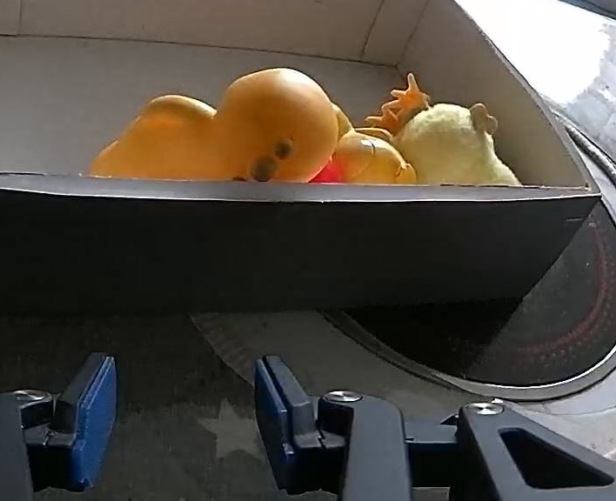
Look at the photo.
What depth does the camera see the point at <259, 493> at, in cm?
20.0
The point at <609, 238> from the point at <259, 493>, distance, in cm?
26.4
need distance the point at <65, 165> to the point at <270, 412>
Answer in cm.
18.4
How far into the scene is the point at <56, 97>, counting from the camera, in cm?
29.0
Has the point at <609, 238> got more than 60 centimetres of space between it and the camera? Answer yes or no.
no
